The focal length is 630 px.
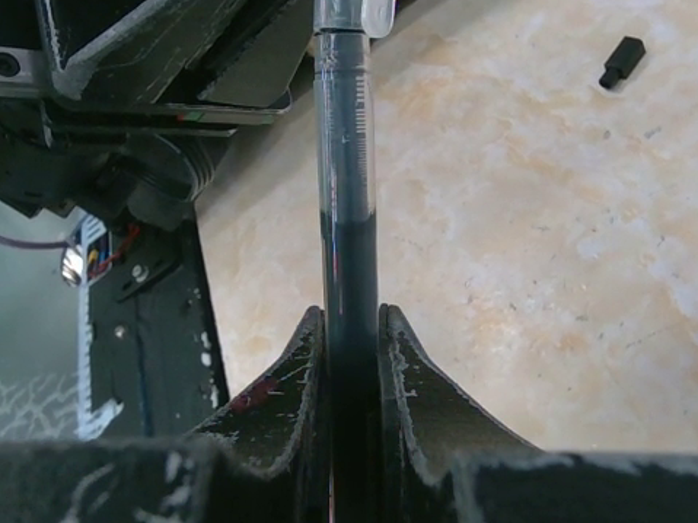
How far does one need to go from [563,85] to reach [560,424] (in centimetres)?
21.5

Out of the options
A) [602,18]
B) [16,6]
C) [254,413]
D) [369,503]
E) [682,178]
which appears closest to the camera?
[254,413]

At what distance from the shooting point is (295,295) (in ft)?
1.44

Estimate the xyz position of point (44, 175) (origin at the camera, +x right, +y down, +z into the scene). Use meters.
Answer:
(-0.111, -0.032, 0.234)

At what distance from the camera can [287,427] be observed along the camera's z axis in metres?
0.08

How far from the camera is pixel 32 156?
0.733 feet

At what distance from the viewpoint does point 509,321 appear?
341 mm

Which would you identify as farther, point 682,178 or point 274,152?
point 274,152

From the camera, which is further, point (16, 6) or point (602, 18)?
point (602, 18)

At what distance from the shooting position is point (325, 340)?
0.384ft

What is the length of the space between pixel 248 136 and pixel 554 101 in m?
0.28

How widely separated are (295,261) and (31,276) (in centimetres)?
33.3

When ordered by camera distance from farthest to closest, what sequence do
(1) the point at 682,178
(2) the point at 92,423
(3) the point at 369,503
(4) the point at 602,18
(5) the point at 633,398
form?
1. (2) the point at 92,423
2. (4) the point at 602,18
3. (1) the point at 682,178
4. (5) the point at 633,398
5. (3) the point at 369,503

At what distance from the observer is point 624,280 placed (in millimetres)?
316

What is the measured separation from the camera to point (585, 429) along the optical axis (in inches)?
11.63

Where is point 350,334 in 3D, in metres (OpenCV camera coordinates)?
(0.000, 0.013, 0.115)

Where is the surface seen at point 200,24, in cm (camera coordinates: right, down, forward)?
(-2.9, -4.7, 12.3)

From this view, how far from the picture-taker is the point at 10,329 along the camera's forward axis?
613mm

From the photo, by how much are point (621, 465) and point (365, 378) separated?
80mm

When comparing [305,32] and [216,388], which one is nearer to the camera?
[305,32]

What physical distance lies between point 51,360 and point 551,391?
0.43 m

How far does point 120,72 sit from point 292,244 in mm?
334

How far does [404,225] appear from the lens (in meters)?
0.41
